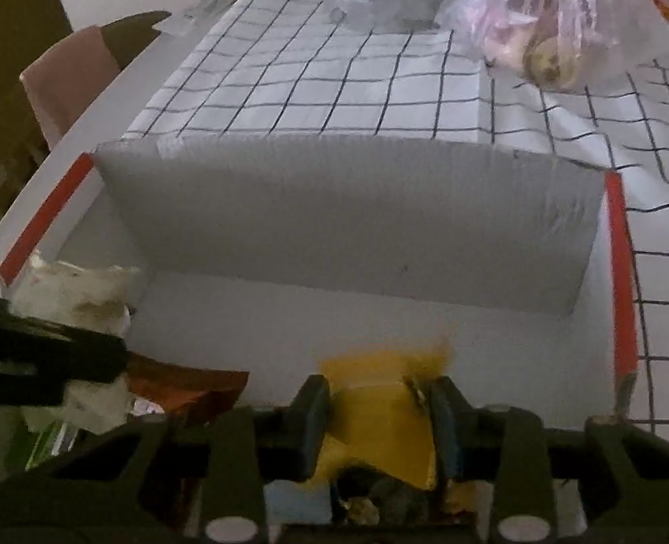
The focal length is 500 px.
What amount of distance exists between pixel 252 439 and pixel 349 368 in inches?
2.33

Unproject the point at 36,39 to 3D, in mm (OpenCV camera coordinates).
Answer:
(-1470, -1108, 1896)

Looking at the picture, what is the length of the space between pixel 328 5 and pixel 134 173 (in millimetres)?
459

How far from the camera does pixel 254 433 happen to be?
85 millimetres

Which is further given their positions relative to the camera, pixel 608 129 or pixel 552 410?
pixel 608 129

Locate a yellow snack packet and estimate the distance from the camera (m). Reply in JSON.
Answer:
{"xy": [378, 417], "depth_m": 0.130}

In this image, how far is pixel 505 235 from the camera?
223 mm

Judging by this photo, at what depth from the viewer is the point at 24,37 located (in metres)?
1.81

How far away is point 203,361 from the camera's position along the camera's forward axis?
28.6cm

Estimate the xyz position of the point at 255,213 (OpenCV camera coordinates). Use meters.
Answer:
(-0.043, -0.031, 0.265)

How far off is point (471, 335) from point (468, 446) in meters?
0.18

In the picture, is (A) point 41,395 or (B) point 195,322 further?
(B) point 195,322

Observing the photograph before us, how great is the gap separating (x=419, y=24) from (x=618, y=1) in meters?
0.23

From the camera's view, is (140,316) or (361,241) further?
(140,316)

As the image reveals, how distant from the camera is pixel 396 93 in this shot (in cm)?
42.3

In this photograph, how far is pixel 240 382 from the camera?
0.814 ft

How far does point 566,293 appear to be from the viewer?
0.788 ft

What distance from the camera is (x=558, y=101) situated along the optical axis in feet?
1.25
